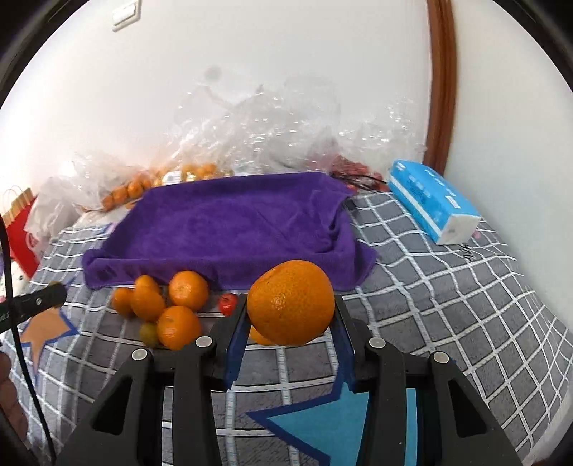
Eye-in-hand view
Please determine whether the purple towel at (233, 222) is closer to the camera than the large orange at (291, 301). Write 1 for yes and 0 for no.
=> 0
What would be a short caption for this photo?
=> Gripper holding fruit over a patterned tablecloth
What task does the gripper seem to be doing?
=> Picking up an orange fruit
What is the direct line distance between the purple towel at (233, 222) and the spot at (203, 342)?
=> About 25.2 cm.
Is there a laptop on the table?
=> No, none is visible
